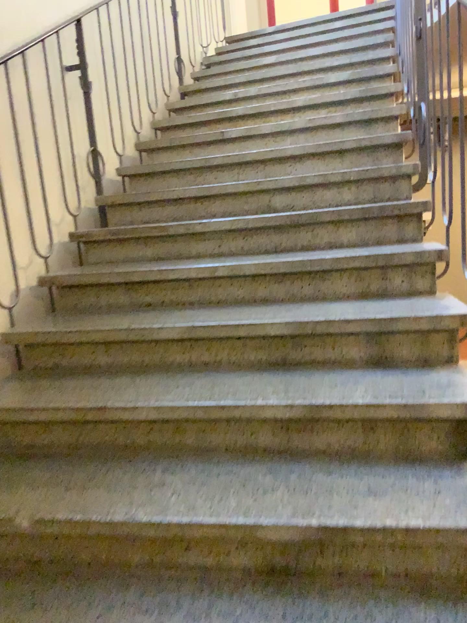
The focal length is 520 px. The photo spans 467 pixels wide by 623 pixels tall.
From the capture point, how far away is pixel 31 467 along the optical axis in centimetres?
153

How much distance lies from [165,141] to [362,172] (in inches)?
58.6

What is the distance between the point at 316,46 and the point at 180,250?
9.24ft

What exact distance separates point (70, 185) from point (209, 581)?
2089 millimetres

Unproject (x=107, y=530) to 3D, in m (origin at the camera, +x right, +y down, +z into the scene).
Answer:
(-0.31, 0.56, 1.27)

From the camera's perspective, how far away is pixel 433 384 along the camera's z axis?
4.88 feet

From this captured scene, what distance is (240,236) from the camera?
7.52 ft

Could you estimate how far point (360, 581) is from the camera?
3.88 ft

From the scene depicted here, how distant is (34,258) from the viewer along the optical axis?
7.72 feet

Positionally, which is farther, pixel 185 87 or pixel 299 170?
pixel 185 87

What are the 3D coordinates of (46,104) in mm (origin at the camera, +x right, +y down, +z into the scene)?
(-894, -959, 2480)

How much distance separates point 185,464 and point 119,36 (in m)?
2.75

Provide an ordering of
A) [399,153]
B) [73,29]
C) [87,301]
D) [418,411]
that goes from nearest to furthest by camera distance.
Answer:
[418,411]
[87,301]
[399,153]
[73,29]

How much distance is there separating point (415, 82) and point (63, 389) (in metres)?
2.14

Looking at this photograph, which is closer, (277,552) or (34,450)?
(277,552)

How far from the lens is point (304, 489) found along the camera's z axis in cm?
127

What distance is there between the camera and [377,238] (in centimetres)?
214

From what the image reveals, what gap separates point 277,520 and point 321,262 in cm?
105

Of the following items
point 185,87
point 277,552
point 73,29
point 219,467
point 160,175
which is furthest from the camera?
point 185,87

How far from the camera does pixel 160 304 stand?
6.50ft

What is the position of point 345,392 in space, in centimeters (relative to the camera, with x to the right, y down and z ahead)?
(32, 25, 148)

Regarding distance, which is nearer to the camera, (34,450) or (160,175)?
(34,450)

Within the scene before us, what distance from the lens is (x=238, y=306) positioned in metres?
1.85
